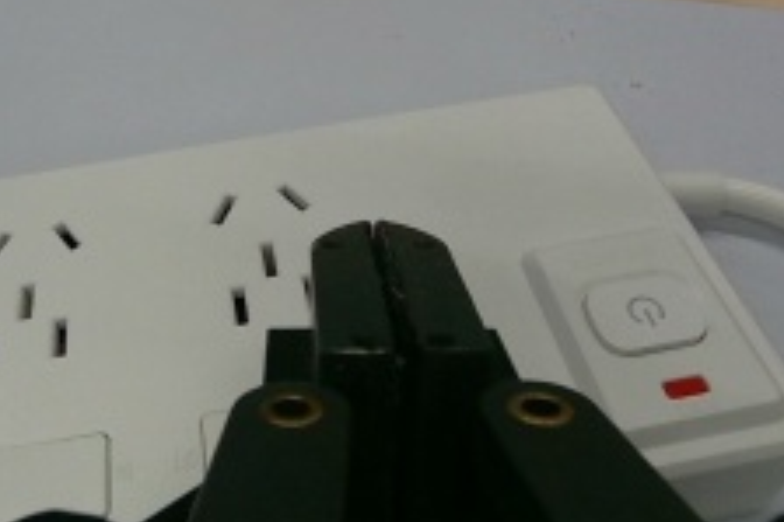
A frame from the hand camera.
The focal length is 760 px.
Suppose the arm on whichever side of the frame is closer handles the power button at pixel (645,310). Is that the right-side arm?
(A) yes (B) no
A
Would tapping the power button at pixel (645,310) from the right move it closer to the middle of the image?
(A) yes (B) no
A
